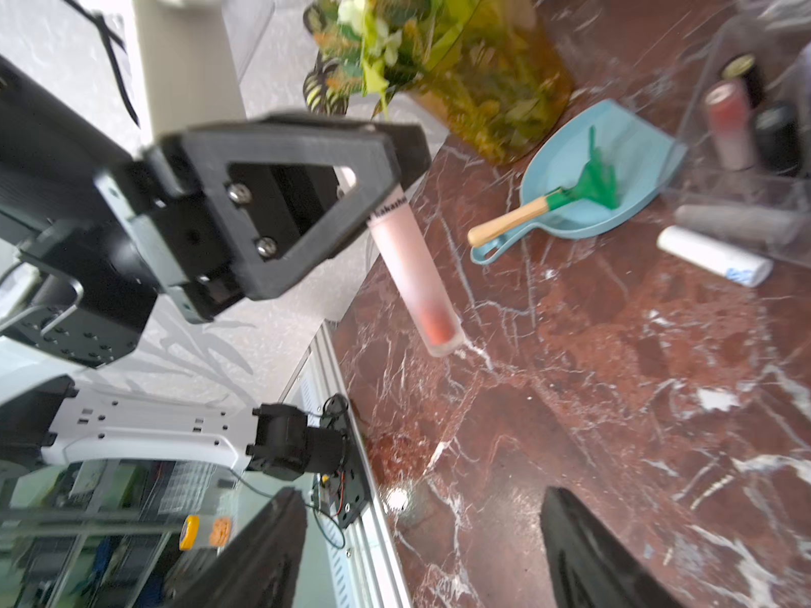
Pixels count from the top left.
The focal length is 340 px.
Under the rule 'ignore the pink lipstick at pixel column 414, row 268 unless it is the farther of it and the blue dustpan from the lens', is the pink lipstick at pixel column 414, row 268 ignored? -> yes
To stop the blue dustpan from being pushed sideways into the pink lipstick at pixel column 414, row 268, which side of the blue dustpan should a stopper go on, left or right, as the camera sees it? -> left
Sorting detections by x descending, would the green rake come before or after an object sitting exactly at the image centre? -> before
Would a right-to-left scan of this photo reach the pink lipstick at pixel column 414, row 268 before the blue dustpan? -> no
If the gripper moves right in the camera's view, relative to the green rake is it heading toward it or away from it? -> toward it
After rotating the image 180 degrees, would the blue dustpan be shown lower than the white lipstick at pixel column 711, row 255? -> yes
